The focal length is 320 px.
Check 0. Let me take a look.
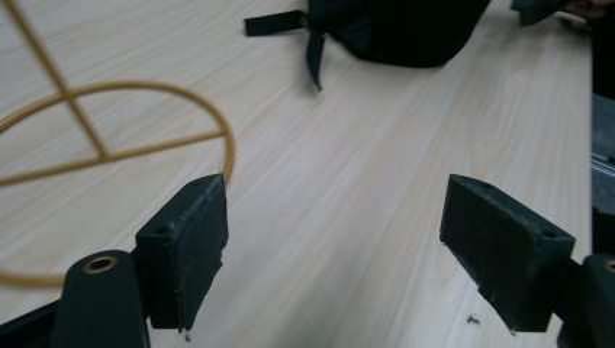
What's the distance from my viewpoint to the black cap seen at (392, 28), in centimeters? Around 27.0 cm
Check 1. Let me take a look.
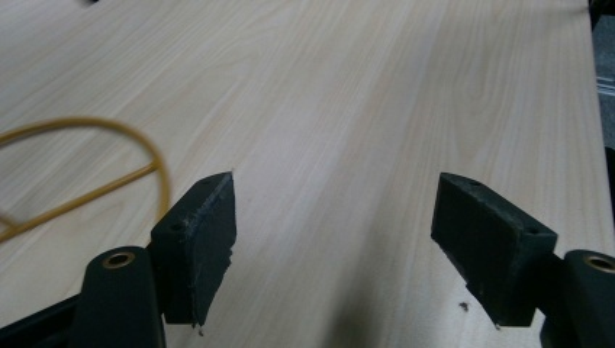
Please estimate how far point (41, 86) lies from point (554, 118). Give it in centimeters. Around 35.7 cm
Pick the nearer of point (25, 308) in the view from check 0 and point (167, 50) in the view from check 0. Point (25, 308) in the view from check 0
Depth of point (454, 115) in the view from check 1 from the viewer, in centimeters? Around 19.7 cm
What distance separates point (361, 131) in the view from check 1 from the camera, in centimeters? Around 19.4 cm
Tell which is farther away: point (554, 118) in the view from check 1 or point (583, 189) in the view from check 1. Point (554, 118) in the view from check 1
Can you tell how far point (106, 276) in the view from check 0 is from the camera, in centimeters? Around 6.0 cm
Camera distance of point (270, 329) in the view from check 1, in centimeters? Around 13.4 cm
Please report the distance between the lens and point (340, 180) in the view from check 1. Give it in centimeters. Around 17.5 cm
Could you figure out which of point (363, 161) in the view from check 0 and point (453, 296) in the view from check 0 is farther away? Point (363, 161) in the view from check 0
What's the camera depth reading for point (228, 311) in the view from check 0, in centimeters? Around 14.7 cm
